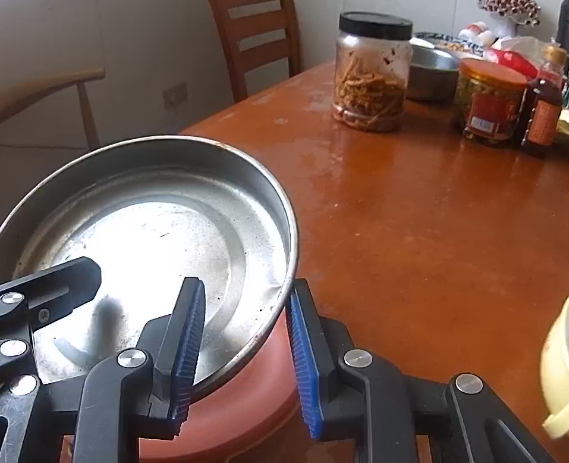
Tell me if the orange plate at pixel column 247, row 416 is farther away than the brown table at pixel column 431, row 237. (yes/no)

No.

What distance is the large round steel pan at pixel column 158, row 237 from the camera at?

16.3 centimeters.

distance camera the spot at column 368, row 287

25.3 centimeters.

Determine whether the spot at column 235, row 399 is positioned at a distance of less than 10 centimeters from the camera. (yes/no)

No.

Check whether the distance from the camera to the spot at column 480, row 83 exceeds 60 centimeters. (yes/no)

No.

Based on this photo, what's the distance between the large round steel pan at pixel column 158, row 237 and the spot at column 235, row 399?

8.4 centimeters.

